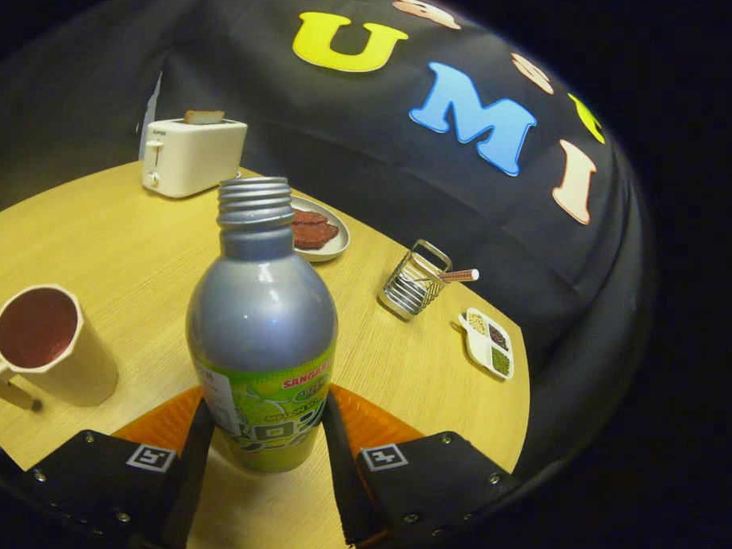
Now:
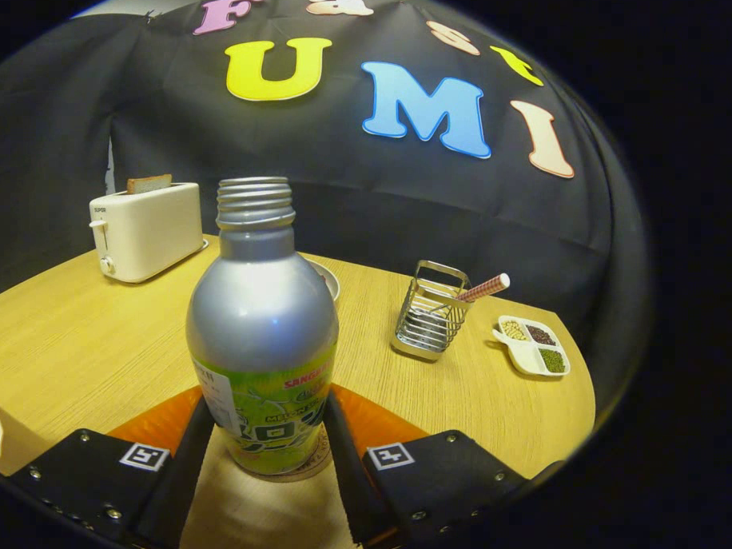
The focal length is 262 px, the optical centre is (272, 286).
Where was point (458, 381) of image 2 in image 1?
[420, 343]
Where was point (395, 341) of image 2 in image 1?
[382, 295]
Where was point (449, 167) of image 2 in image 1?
[474, 171]
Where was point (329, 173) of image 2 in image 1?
[366, 144]
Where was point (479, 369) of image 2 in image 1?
[439, 342]
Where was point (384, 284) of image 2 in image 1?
[385, 248]
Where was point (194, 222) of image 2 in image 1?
[236, 155]
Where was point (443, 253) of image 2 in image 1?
[441, 240]
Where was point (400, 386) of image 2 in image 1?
[375, 328]
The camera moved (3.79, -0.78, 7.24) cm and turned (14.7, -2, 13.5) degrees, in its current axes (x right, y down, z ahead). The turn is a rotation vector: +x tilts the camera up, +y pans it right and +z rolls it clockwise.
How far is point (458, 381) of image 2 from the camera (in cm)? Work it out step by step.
Same point in image 1: (420, 343)
Lens distortion: too large to triangulate
Depth by eye ≈ 21.5 cm
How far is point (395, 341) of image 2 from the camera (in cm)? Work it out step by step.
Same point in image 1: (382, 295)
Lens distortion: too large to triangulate
Depth by eye ≈ 26.6 cm
